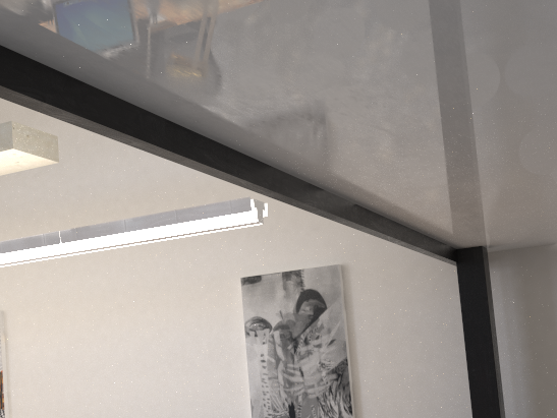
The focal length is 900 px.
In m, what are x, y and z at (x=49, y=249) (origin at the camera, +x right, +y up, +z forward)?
(-1.31, -0.23, 5.10)

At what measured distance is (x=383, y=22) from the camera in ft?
6.08

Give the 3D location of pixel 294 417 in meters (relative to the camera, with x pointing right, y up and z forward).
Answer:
(0.11, -1.41, 6.00)

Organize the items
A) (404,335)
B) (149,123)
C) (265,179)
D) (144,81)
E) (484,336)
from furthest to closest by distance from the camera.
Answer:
(404,335) > (484,336) > (265,179) > (149,123) > (144,81)

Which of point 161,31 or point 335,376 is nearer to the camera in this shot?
point 161,31

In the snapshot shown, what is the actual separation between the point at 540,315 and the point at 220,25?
4.23m

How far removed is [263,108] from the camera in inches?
91.8

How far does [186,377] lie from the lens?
6426mm

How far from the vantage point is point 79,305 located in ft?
22.6

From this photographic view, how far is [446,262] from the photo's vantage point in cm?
580

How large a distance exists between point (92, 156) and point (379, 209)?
3679mm

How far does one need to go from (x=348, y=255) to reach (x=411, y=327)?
646mm

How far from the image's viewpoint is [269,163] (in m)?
2.91

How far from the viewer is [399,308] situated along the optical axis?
232 inches

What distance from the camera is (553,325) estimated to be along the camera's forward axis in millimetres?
5490

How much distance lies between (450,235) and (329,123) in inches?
96.9

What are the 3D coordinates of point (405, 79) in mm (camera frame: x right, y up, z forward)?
(303, 306, 2219)

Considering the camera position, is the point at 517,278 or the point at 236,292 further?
the point at 236,292

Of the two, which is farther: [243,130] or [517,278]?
[517,278]

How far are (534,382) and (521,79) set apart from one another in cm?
359

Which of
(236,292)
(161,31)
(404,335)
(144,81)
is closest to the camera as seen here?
(161,31)

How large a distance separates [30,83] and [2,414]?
5.74m

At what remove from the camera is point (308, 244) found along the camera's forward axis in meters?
6.20
